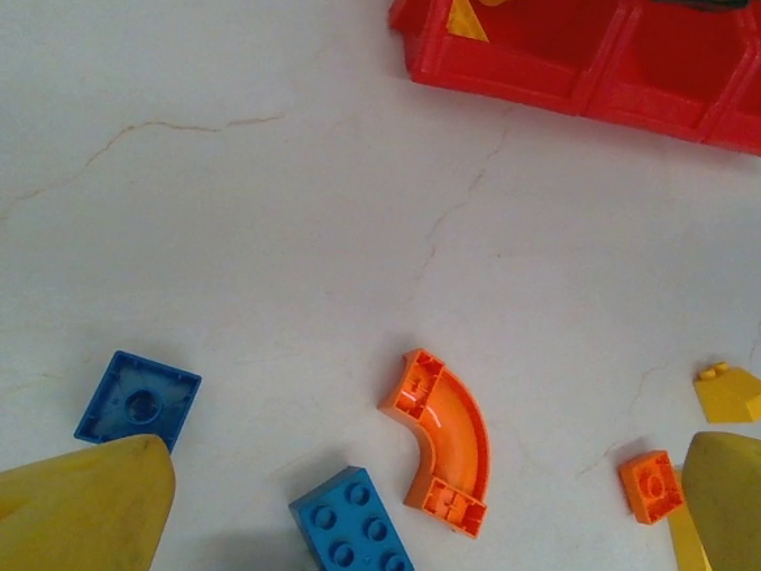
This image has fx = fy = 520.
(1) In the wrist-mounted camera's picture, how far above or below the tool's aim does the small orange brick at (648, 478) appear (cm)?
Solution: 16.2 cm down
(2) Estimate how far the orange arch at (431, 400) sits to the left or right of the gripper tips. (Unit: cm)
Solution: 0.4 cm to the right
(3) Lateral shift needed to align the end effector with the small orange brick at (648, 478) (cm)?
Solution: 12.9 cm to the right
(4) After a 8 cm push forward along its pointing axis, is the end effector still shy of the small orange brick at (648, 478)? Write 1 for yes and 0 for no.
Solution: 1
(5) With 20 cm more along my pointing direction, would I still be short of the orange arch at (431, 400)? Write 1 for yes and 0 for no.
Solution: 0
